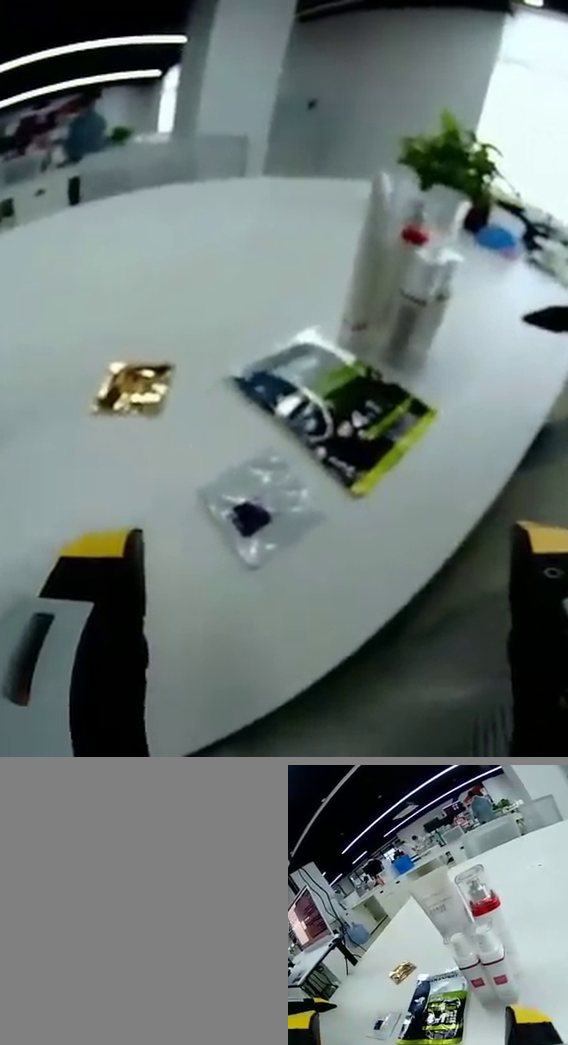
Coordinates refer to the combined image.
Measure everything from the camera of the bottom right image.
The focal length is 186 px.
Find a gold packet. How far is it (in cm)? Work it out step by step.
Location: (402, 973)
Opposite edges: (392, 980), (411, 962)
Apparent size = √((411 - 392)² + (980 - 962)²) = 26 px
Physical size ≈ 6.6 cm
Depth = focal length · physical size / apparent size = 186 · 6.6 / 26 = 47.2 cm
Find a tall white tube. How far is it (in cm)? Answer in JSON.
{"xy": [435, 900], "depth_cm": 22.6}
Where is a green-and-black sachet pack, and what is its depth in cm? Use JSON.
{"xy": [438, 1008], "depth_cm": 27.8}
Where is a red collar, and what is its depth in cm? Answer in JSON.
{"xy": [479, 909], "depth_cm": 20.3}
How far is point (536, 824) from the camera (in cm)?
126.5
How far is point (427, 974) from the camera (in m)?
0.379
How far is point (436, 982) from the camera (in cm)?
33.7
